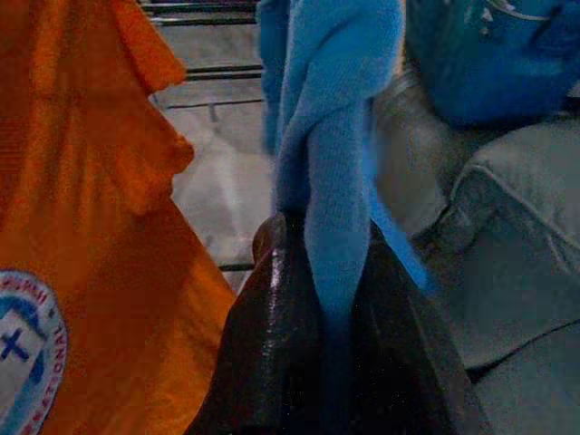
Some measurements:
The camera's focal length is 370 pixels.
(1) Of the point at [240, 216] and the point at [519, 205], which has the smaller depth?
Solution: the point at [519, 205]
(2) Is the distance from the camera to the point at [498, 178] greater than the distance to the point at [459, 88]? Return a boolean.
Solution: false
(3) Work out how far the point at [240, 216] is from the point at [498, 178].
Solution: about 66.3cm
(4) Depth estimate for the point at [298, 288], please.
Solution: about 6.1cm
